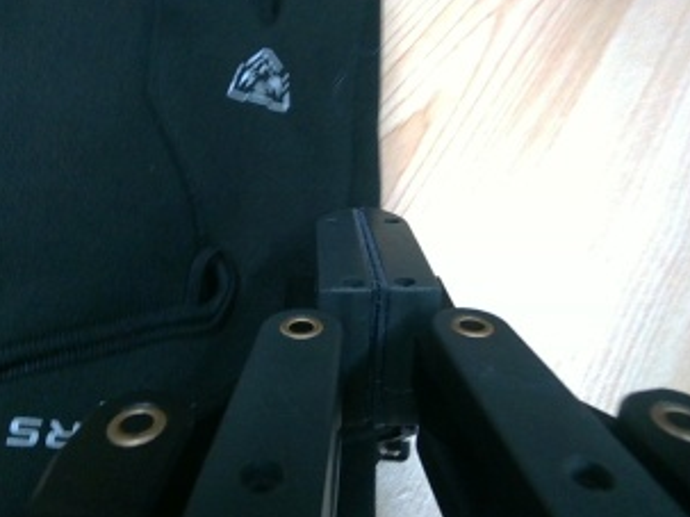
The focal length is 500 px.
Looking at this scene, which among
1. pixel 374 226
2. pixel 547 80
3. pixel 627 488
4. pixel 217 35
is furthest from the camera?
pixel 547 80

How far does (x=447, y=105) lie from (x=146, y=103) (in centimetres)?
8.9

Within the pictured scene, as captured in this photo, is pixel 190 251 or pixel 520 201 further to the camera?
pixel 520 201

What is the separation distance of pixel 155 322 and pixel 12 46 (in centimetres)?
7.7

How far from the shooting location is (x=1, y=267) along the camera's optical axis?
9.8 cm

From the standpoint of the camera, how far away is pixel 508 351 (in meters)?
0.071

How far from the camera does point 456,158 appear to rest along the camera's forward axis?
0.150 metres

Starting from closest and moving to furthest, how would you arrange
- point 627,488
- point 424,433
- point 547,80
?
point 627,488 → point 424,433 → point 547,80

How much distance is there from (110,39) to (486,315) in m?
0.113

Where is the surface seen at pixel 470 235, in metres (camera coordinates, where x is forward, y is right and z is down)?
(0.143, 0.036, -0.007)

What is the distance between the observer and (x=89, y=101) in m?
0.116

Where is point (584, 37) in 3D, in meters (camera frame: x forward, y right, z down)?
(0.177, 0.084, -0.078)

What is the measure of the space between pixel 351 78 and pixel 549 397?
4.26 inches

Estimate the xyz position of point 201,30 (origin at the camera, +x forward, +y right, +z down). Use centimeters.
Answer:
(13.3, -3.9, -6.2)

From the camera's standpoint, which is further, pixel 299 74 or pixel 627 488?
pixel 299 74

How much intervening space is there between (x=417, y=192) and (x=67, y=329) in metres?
0.096

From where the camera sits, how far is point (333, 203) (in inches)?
4.97

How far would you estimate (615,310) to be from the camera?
0.480ft

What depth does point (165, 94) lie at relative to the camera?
0.405 feet

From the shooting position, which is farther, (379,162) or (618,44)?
(618,44)

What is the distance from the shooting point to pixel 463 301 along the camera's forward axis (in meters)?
0.137

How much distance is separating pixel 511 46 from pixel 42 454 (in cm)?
17.5

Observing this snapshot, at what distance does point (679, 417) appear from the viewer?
2.45 inches
